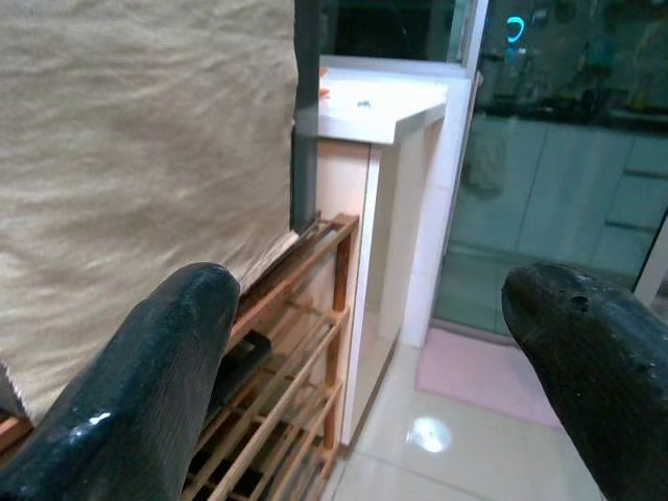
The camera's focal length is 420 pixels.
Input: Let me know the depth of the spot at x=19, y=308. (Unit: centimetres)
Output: Maybe 22 centimetres.
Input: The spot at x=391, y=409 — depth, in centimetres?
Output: Its depth is about 104 centimetres.
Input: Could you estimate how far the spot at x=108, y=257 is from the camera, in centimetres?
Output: 25 centimetres.
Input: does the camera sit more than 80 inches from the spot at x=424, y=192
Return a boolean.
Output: False
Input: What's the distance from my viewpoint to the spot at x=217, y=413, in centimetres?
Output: 51 centimetres from the camera.
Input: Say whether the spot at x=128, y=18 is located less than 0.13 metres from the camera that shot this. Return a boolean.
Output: False
